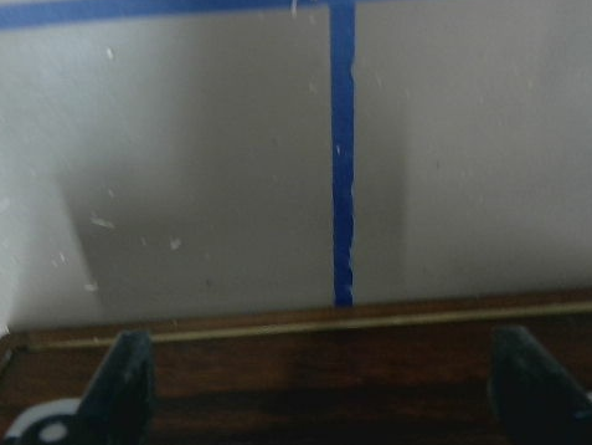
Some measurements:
Tell me if the drawer located at (x=343, y=388) is nearer to the camera than 7 inches. Format: JSON

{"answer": false}

Which is the far one, the spot at (x=117, y=131) or the spot at (x=149, y=300)? Format: JSON

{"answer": "spot at (x=149, y=300)"}

Camera-to-spot at (x=305, y=241) range? Report lengths in inches. Roughly is fine. Format: JSON

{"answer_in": 11}

Find the distance between the spot at (x=565, y=306) and the camera. Report lengths in inches. Roughly is fine. Format: JSON

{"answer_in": 11}

Camera distance of the spot at (x=538, y=373)? Report lengths in inches. Roughly is fine. Format: JSON

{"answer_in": 5}

Checking: how far is the spot at (x=565, y=306) from the drawer located at (x=343, y=388)? Report lengths in inches. Roughly is fine. Format: JSON

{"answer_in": 5}

Report the depth value at the spot at (x=428, y=97). Report lengths in inches. Roughly is fine. Format: JSON

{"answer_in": 10}

